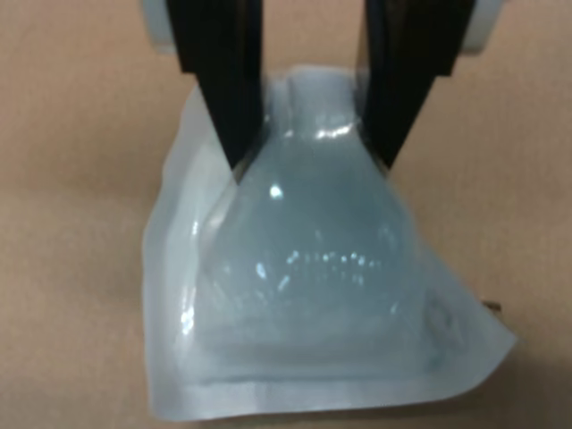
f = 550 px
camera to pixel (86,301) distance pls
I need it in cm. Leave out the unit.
12.4
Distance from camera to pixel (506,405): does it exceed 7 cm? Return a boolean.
true
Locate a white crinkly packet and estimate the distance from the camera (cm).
(314,285), 10.9 cm
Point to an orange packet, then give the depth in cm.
not found
